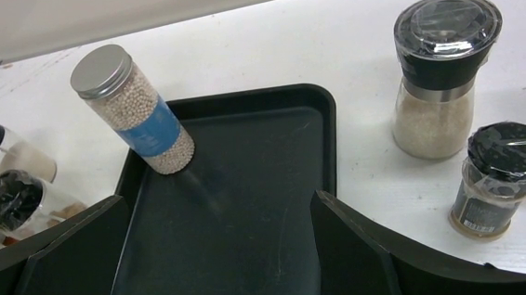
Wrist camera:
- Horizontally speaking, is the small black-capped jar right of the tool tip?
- yep
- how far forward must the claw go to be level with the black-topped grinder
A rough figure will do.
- 4 inches
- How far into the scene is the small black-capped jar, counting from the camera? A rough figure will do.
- 8 inches
